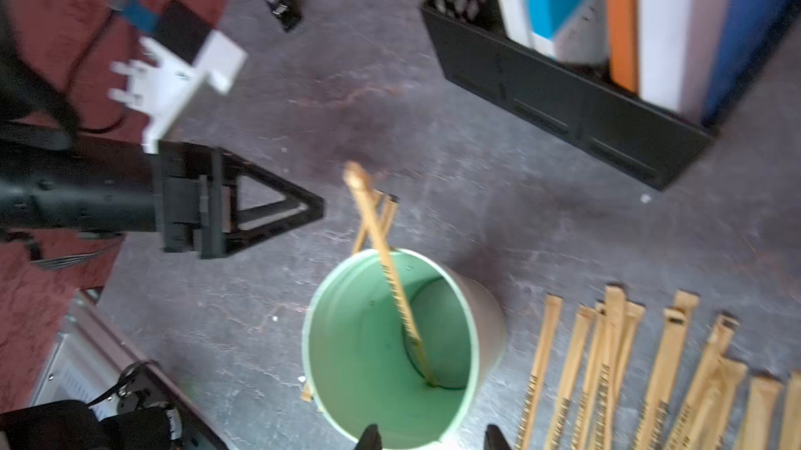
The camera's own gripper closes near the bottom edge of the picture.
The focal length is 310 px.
How far left or right of the fingertips is the tan strip at (552, 301)? No need to be exact.
Right: 0.11 m.
How much more forward travel do the fingers need to be level with the mint-green cup at (365, 379)? No need to be exact.
Approximately 0.11 m.
Compute the lateral displacement of the mint-green cup at (365, 379) from the center of the fingertips. No need to be exact.
Left: 0.05 m.
Along the approach axis only, how far from the fingertips to the tan strip at (552, 301)? No need to be exact.
Approximately 0.19 m.
